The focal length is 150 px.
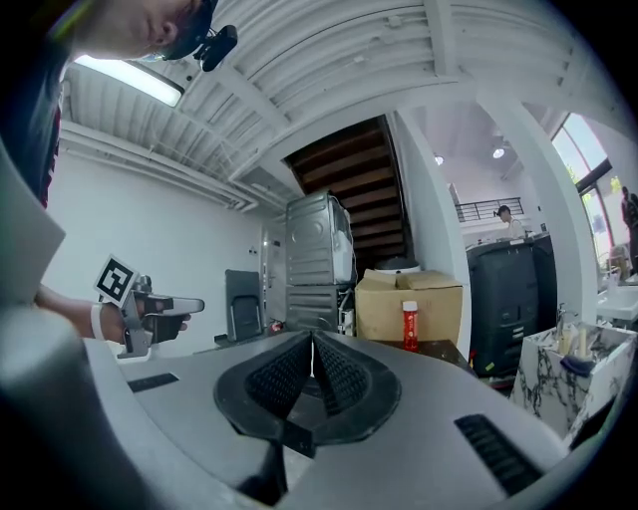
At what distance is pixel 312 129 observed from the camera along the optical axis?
4.218 feet

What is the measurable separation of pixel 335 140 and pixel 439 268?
174.1 centimetres

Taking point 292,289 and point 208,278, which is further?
point 208,278

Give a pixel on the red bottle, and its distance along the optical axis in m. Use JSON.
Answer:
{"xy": [409, 326], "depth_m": 0.537}

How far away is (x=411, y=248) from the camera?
2352mm

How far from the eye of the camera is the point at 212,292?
75.64 inches

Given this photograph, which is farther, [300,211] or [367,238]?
[367,238]

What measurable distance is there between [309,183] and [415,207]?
4.697 feet

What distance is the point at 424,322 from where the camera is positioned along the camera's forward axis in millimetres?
585

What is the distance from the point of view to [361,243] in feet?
8.565

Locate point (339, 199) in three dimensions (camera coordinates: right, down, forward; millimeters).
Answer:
(309, -810, 2135)

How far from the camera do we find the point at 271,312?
2.718 meters

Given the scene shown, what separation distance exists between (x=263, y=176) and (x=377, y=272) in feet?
7.064

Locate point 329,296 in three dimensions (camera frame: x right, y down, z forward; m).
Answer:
(0.085, 0.324, 1.137)

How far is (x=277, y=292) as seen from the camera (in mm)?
2926

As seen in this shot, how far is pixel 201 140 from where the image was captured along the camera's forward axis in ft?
4.378

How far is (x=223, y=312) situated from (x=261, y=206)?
82.23 inches

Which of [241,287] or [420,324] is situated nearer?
[420,324]
